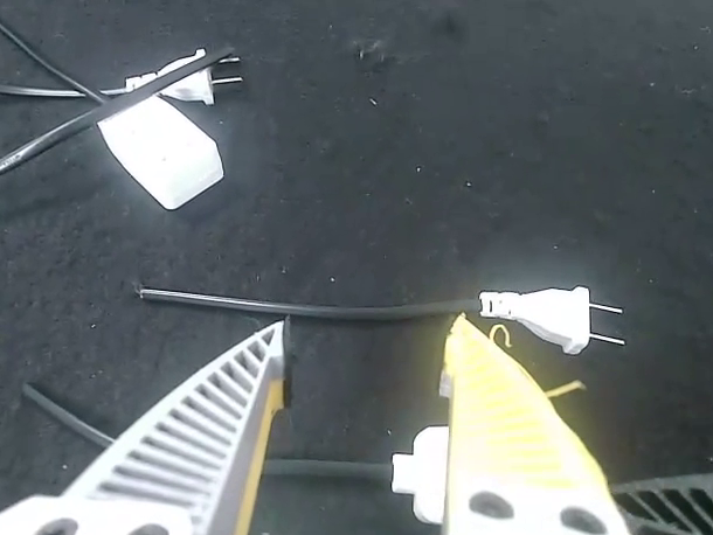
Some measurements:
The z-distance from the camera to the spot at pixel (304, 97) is 26.1 cm.
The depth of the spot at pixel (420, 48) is 28.4 cm.
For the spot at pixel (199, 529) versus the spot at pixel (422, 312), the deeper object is the spot at pixel (422, 312).
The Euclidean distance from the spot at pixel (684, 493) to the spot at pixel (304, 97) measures 22.1 cm.
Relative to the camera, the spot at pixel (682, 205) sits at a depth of 24.1 cm.
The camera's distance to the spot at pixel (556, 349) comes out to 20.3 cm.
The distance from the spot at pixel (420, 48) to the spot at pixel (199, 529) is 26.6 cm.
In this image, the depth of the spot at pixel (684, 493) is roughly 10.4 cm.
